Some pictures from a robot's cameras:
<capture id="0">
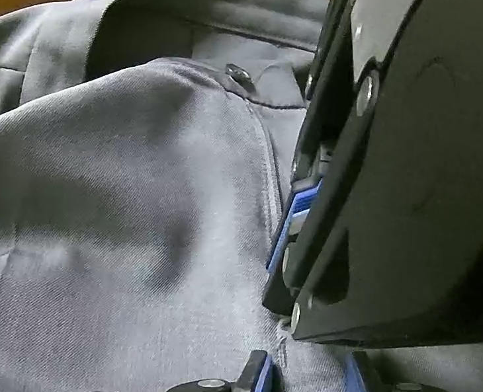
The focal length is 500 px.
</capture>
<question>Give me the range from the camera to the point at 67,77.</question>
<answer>18.2 cm.</answer>
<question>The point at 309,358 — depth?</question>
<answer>13.5 cm.</answer>
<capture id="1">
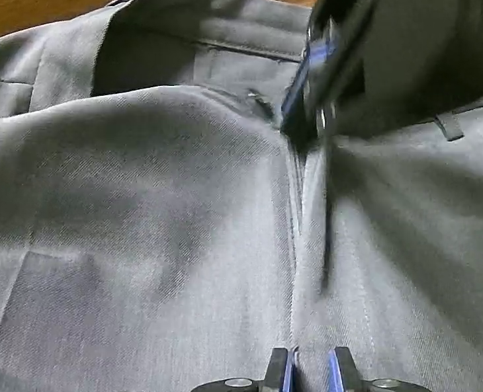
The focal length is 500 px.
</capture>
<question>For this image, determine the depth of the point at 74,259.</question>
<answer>15.1 cm.</answer>
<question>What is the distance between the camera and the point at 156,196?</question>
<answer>16.7 cm.</answer>
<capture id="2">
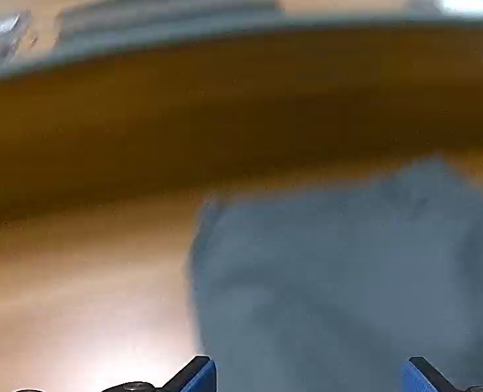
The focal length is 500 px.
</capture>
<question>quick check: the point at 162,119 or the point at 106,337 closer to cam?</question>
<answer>The point at 106,337.</answer>
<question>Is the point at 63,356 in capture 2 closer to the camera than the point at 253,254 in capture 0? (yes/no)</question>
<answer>No.</answer>
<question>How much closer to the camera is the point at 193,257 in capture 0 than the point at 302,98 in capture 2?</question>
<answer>23.4 cm.</answer>
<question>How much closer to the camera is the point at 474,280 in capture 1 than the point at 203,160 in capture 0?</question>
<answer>3.0 cm.</answer>
